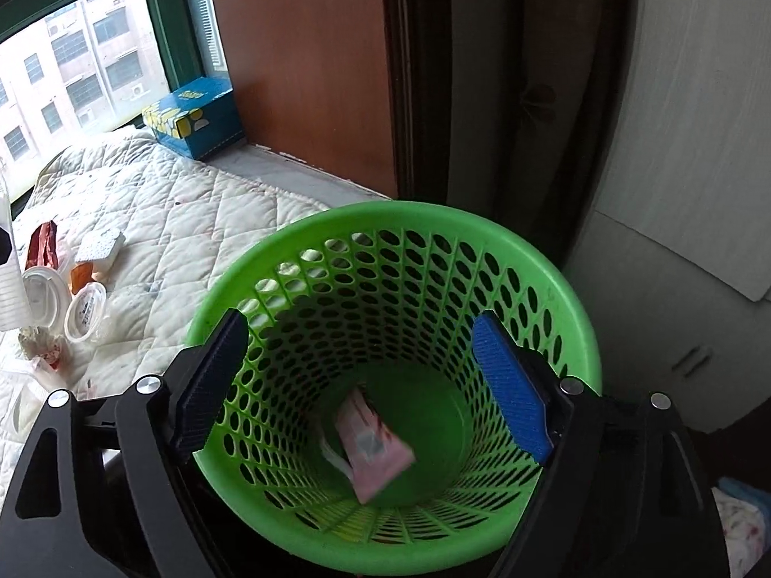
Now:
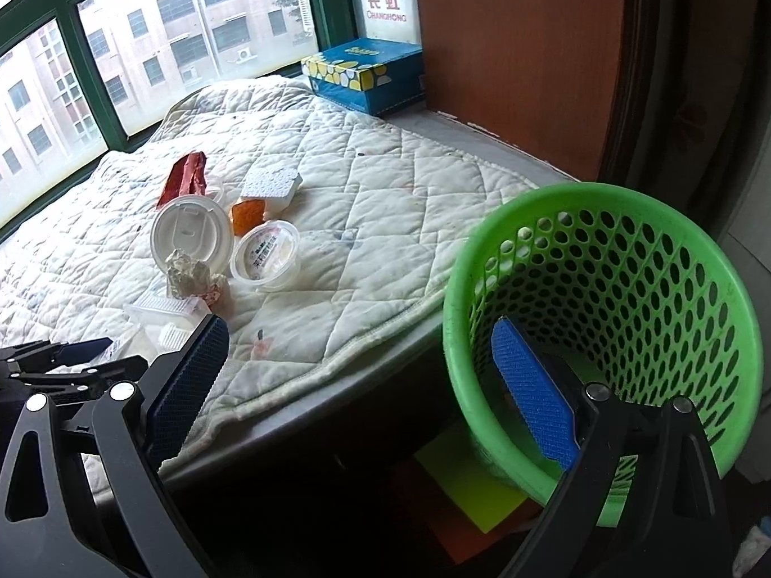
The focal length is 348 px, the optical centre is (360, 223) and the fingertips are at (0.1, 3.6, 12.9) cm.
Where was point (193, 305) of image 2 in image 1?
[35, 364]
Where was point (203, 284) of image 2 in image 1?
[43, 346]
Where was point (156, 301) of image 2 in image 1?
[15, 363]
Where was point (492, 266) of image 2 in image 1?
[254, 305]
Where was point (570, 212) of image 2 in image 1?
[340, 238]
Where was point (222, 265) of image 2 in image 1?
[61, 326]
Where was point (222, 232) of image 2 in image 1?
[60, 297]
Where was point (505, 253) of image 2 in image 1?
[265, 291]
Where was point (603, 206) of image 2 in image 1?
[379, 224]
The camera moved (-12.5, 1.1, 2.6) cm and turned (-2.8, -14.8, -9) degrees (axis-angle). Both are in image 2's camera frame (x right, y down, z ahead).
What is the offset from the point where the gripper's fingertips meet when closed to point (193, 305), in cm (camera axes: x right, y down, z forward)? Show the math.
Match in image 1: (35, 364)
Lens distortion: too large to triangulate
Estimated depth ≈ 24.3 cm
Right of the camera ≈ -13.0 cm
Down from the camera ≈ 6.4 cm
From the fingertips = (right, down, depth) − fingertips = (-13.0, 6.4, 24.3) − (0.1, 3.6, 12.9) = (-13.1, 2.8, 11.4) cm
Between the fingers? no
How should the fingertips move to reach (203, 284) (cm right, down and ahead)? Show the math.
Match in image 1: (43, 346)
Lens distortion: too large to triangulate
Estimated depth ≈ 26.5 cm
Right of the camera ≈ -13.1 cm
Down from the camera ≈ 5.1 cm
From the fingertips = (right, down, depth) − fingertips = (-13.1, 5.1, 26.5) − (0.1, 3.6, 12.9) = (-13.2, 1.5, 13.6) cm
Between the fingers? no
